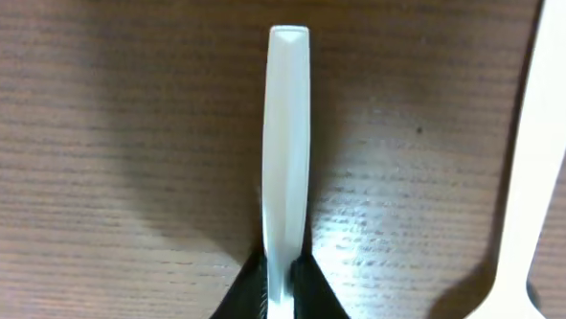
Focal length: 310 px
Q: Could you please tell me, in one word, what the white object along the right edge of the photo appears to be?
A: Spoon
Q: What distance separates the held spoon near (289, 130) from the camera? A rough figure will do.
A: around 0.07 meters
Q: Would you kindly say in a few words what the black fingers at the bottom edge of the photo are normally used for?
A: Gripping and holding objects
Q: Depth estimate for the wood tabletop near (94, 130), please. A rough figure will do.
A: around 0.08 meters
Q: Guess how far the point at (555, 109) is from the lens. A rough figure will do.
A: around 0.07 meters
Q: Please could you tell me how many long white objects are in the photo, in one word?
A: Two
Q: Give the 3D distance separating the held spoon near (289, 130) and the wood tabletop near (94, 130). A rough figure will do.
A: around 0.05 meters
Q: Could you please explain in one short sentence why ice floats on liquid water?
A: Ice floats because it is less dense than liquid water.
